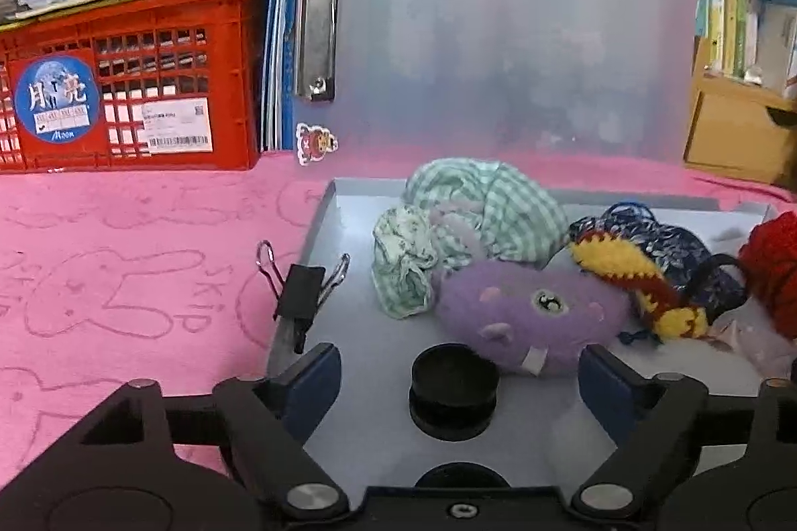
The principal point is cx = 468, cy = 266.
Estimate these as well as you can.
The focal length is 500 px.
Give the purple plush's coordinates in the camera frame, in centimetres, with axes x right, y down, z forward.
(2.6, 3.1, 18.6)

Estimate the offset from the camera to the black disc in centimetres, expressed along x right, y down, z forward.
(-0.3, 5.8, 17.7)

